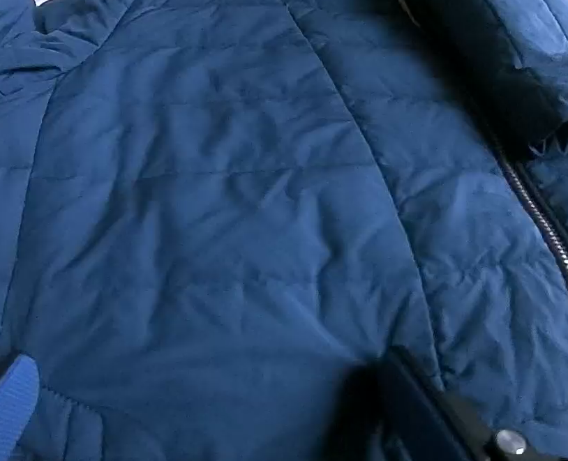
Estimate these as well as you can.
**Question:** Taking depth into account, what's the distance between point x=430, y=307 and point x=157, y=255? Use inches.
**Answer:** 3.3in

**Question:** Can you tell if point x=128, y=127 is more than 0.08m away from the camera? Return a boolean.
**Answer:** True

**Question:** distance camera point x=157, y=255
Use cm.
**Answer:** 12.9cm

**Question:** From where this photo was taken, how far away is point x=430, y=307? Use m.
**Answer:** 0.122m

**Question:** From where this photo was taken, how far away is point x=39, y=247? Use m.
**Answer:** 0.125m

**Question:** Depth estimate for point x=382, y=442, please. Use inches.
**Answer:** 3.9in

